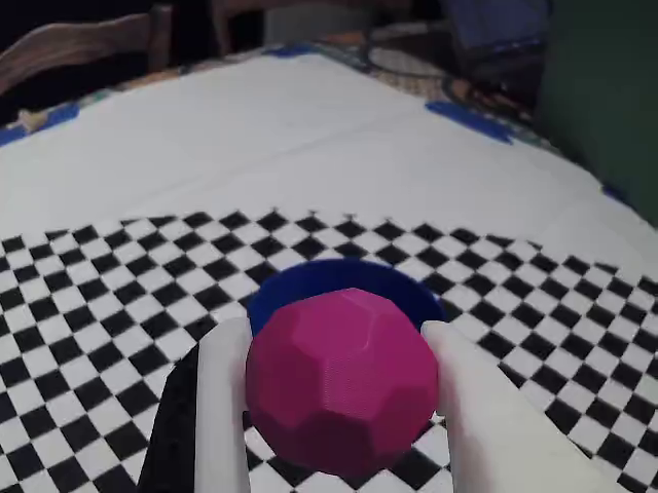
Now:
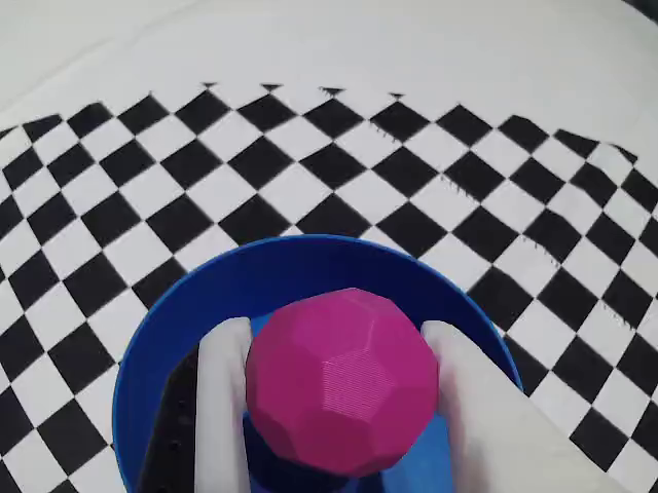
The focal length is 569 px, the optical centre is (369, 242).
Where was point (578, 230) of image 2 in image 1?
[496, 282]
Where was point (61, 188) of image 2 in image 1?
[186, 253]
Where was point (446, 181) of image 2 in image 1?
[416, 259]
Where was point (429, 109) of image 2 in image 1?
[407, 225]
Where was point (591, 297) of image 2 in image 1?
[503, 312]
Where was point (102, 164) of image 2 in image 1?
[212, 244]
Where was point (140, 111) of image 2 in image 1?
[233, 219]
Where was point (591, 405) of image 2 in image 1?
[503, 361]
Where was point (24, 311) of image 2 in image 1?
[165, 309]
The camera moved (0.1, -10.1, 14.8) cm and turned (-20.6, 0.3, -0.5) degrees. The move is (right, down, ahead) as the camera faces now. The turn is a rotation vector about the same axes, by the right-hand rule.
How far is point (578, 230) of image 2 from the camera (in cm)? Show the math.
Same point in image 1: (496, 282)
Lens distortion: too large to triangulate
Depth by eye ≈ 21.4 cm
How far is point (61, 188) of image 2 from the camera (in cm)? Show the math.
Same point in image 1: (186, 253)
Lens distortion: too large to triangulate
Depth by eye ≈ 19.8 cm
